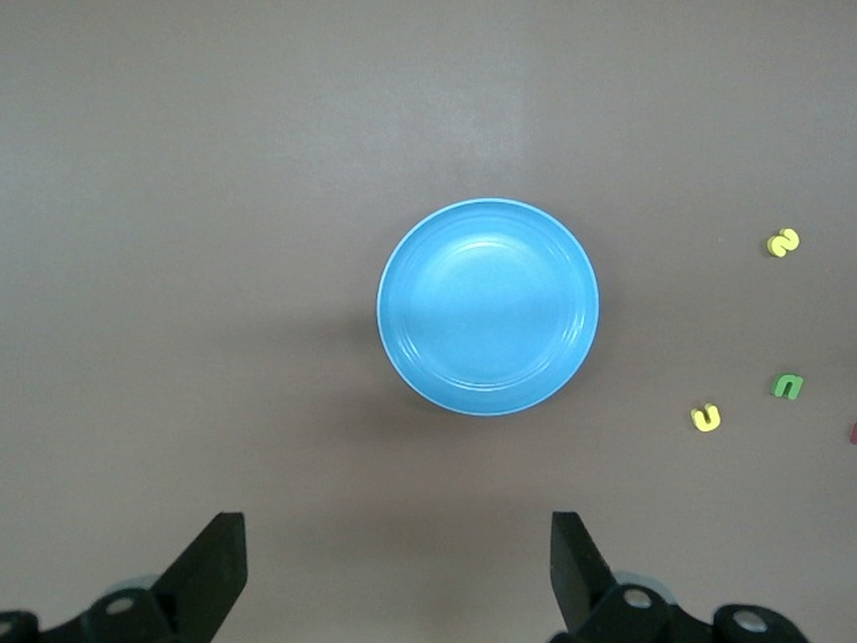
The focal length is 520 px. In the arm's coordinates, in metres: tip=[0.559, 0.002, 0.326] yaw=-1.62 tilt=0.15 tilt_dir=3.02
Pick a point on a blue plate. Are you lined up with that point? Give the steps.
Blue plate: pixel (489, 288)
Spot straight below the gripper: (424, 312)
Gap right in the image ≈ 0.059 m
Gap up in the image ≈ 0.020 m
Image right, in the arm's axes = (cos(yaw), sin(yaw)) = (cos(-1.62), sin(-1.62)) = (-0.049, -0.999)
Image up, in the arm's axes = (-sin(yaw), cos(yaw)) = (0.999, -0.049)
Move = gap right × image right + gap up × image up = 0.059 × (-0.049, -0.999) + 0.020 × (0.999, -0.049) = (0.017, -0.060) m
New position = tip + move = (0.559, 0.002) + (0.017, -0.060) = (0.576, -0.058) m
Distance to move = √(0.017² + (-0.060)²) = 0.062 m
Lined up (within 0.02 m)? 0.062 ≥ 0.02, so no
